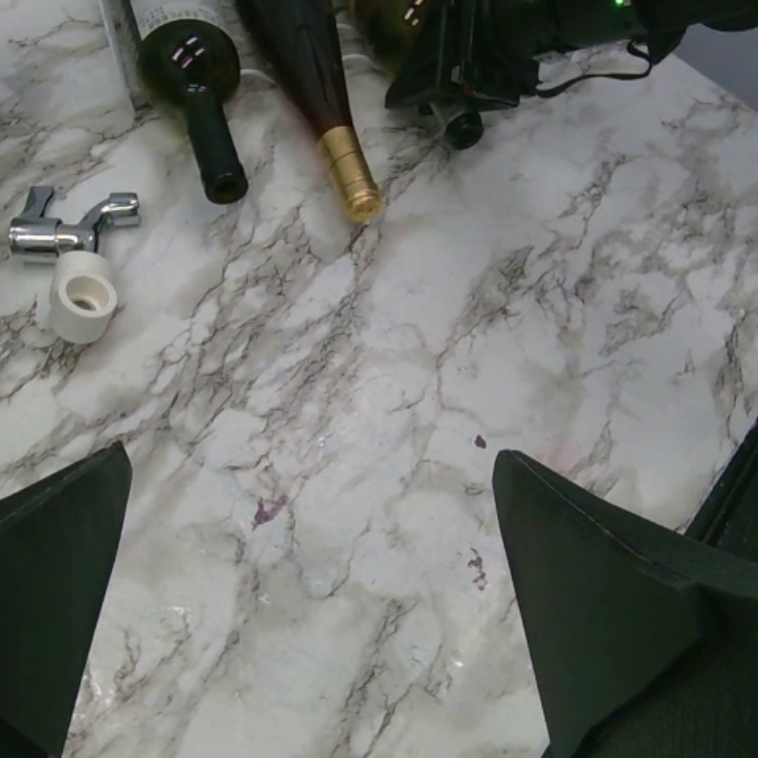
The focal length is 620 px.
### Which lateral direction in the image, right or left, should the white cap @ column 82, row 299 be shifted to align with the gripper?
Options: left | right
right

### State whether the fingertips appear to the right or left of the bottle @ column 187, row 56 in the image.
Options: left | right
right

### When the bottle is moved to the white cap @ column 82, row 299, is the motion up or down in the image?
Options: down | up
down

